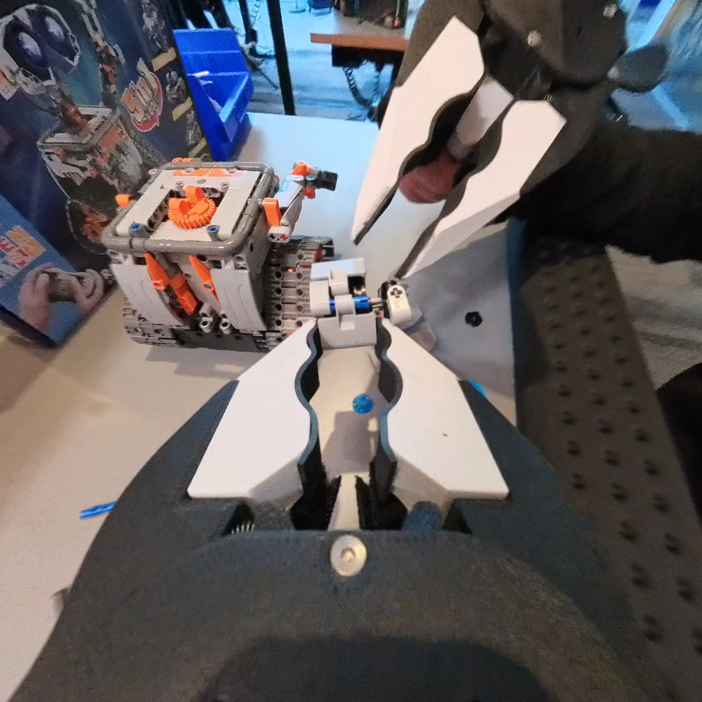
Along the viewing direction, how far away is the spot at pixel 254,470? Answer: 67mm or so.
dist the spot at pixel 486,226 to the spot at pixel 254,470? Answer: Close to 377mm.
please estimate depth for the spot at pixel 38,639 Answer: Around 163mm.
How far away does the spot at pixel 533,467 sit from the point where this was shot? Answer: 68mm, roughly.
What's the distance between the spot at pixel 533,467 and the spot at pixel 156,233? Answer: Estimated: 227mm.
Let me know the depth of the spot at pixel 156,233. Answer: That's 186mm.
